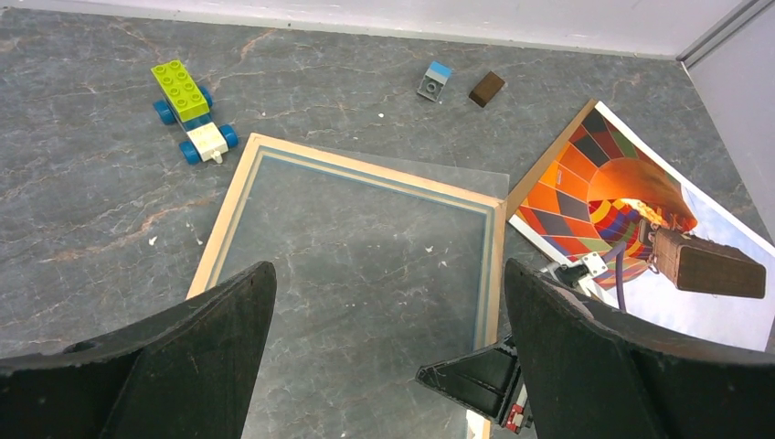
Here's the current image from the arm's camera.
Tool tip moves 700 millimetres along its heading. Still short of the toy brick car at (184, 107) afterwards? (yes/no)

No.

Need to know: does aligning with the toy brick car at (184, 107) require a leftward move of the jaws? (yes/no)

Yes.

